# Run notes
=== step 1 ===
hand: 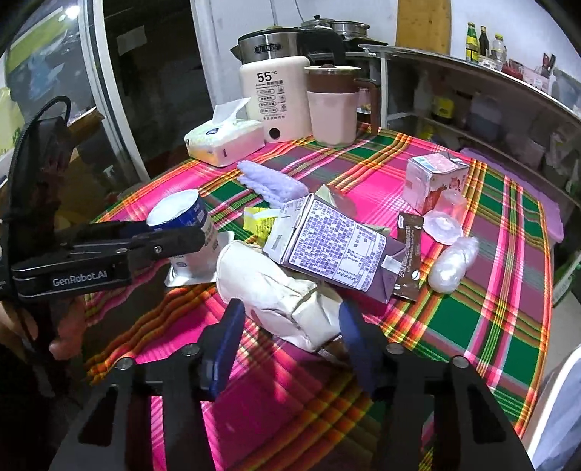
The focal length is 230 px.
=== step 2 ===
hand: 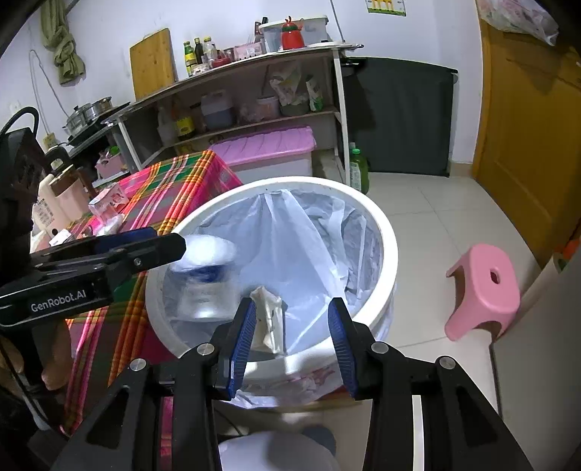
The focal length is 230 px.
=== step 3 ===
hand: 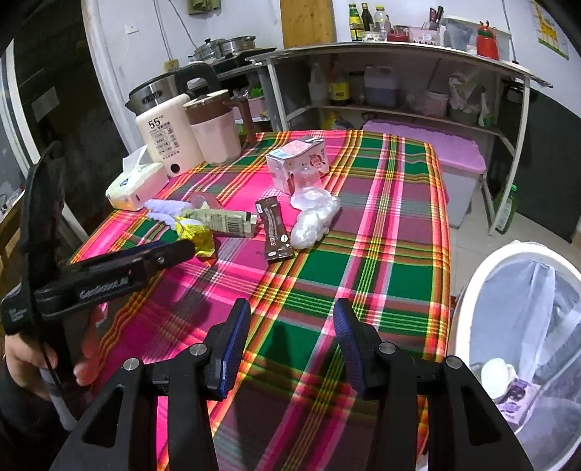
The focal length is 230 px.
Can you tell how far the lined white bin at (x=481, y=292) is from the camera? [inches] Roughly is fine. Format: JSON {"result_in": 6}
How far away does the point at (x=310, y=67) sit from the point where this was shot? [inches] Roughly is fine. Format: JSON {"result_in": 38}
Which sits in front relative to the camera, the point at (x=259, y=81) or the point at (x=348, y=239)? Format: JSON {"result": "point at (x=348, y=239)"}
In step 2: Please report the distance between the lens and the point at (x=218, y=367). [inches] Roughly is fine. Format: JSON {"result_in": 3}
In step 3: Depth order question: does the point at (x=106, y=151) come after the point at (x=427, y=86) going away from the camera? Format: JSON {"result": true}
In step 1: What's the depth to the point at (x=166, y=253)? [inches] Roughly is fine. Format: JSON {"result_in": 5}
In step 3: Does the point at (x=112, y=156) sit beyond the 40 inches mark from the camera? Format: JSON {"result": true}
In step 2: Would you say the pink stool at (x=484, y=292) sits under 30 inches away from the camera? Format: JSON {"result": true}
